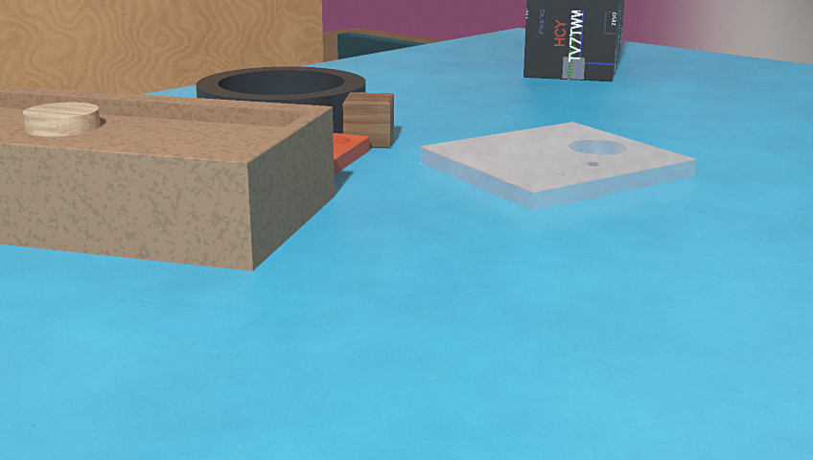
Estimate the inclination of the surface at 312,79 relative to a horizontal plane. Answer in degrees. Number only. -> 90
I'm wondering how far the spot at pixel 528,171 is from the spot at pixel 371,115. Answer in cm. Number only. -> 11
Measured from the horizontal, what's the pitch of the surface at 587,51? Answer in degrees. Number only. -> 90
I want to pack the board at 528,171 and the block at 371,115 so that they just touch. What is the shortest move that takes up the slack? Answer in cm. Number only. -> 3
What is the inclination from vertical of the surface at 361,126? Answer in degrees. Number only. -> 0
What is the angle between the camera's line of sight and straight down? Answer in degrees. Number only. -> 70
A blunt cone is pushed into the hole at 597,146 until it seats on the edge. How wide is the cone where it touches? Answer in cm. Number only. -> 3
